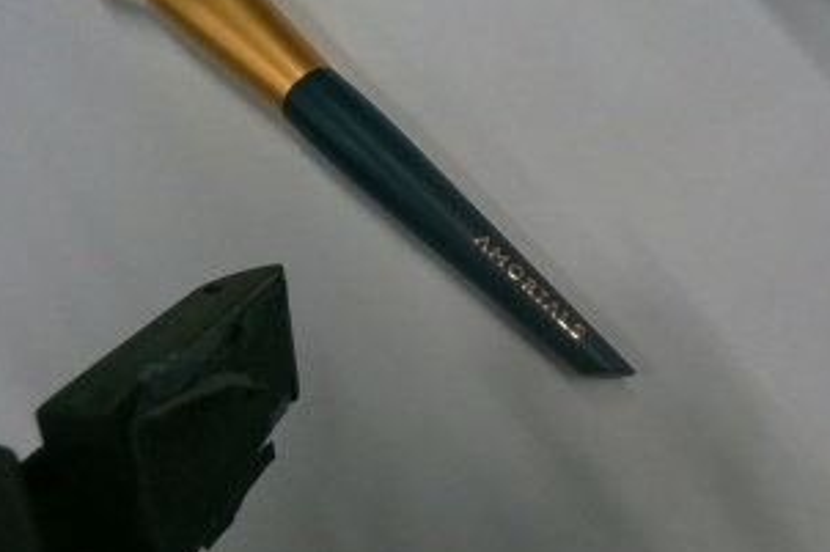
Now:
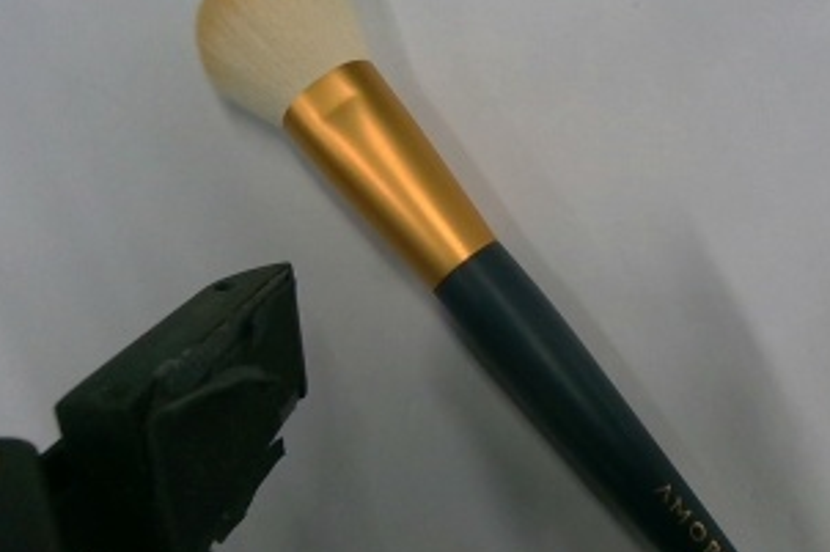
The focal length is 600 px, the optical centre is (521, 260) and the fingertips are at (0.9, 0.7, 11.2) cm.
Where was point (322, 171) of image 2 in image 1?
[189, 37]
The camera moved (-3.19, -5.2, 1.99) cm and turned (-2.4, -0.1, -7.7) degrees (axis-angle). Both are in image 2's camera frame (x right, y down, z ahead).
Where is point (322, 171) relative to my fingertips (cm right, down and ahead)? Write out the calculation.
Same point in image 1: (189, 37)
Lens distortion: small
With the camera's turn undone = (189, 37) rotated by (2.4, 0.1, 7.7) degrees = (219, -35)
Shift in y = -35 − 171 = -206 px
Pixels from centre = -35 − 260 = -295 px
Depth = (focal length × move down − pixels from centre × move ahead) / shift = (600 × (-5.2) − (-295) × 1.99) / (-206) = (-3120 − (-587.05)) / (-206) = -2532.95 / (-206) = 12.3 cm
Right of the camera = (x − centre x) × depth / focal length = (322 − 521) × 12.3 / 600 = -4.1 cm
Down from the camera = (y − centre y) × depth / focal length = (171 − 260) × 12.3 / 600 = -1.8 cm
Offset = (right, down, depth) − fingertips = (-4.1, -1.8, 12.3) − (0.9, 0.7, 11.2) = (-5.0, -2.5, 1.1) cm
Would the fingertips close on that exact spot? no
